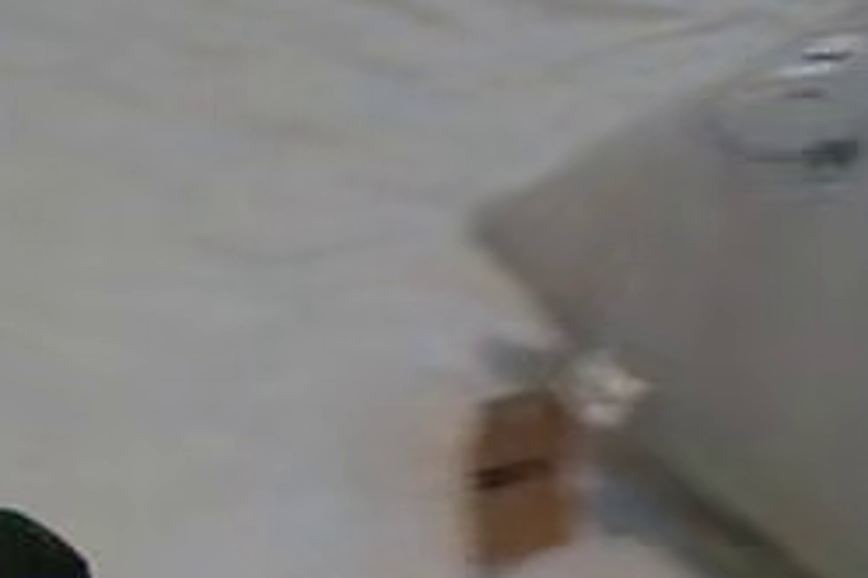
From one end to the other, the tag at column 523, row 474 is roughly 4.7cm.
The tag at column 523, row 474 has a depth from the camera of 39.5cm.
